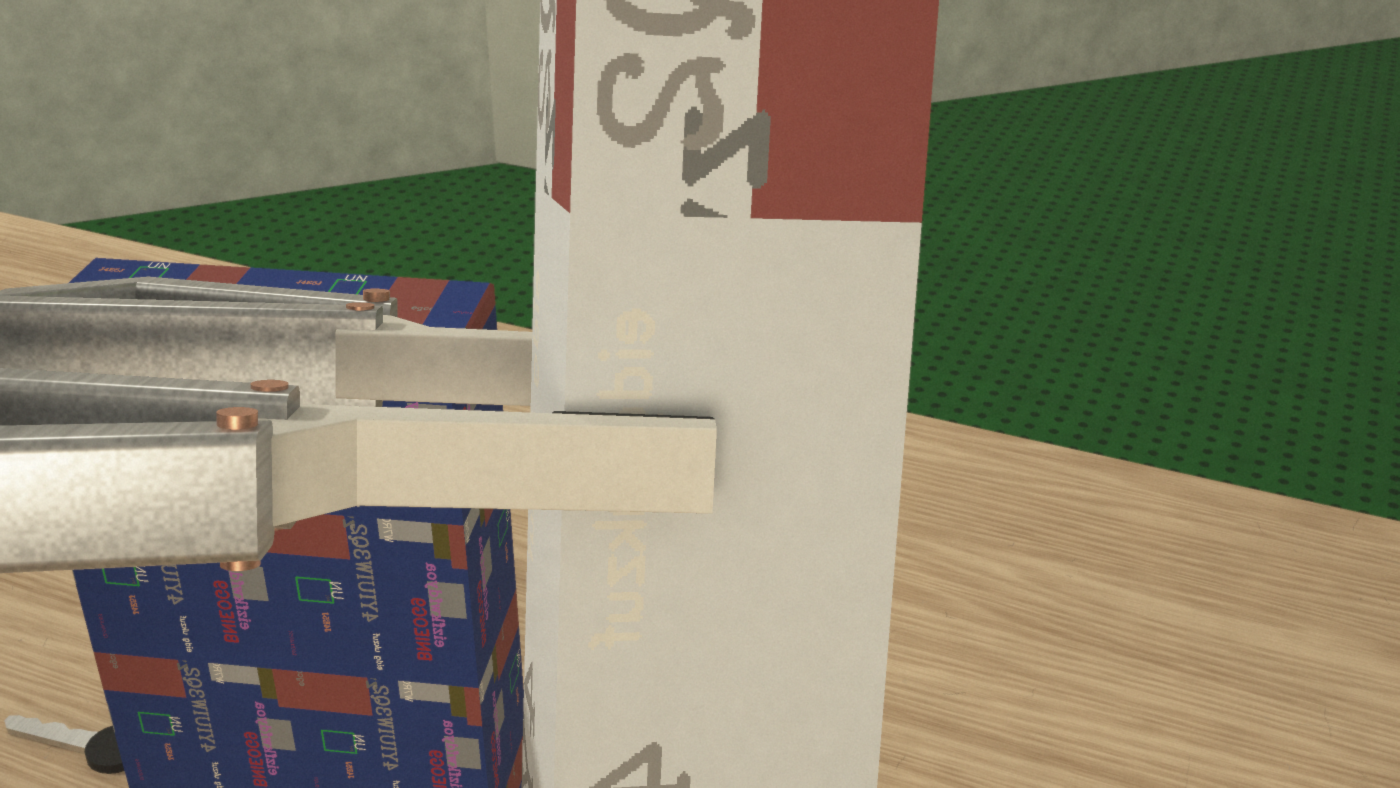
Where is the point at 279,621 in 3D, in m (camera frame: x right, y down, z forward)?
(-0.106, 0.057, 0.380)

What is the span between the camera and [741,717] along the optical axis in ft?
0.685

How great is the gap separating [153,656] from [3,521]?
24.6 centimetres

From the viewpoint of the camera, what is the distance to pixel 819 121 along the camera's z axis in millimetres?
192

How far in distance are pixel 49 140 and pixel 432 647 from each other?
261.1 cm

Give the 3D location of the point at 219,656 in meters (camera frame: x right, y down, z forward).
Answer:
(-0.123, 0.067, 0.389)

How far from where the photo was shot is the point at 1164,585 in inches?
22.30

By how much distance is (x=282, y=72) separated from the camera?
2787 mm

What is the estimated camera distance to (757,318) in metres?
0.196

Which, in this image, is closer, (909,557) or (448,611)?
(448,611)

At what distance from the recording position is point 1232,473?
208.8cm

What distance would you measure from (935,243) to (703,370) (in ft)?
8.435

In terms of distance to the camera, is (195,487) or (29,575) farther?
(29,575)

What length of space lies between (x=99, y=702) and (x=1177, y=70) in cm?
340.7

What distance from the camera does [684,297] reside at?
7.63 inches

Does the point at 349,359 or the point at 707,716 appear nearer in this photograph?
the point at 707,716

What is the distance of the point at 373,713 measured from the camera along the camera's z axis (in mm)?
392
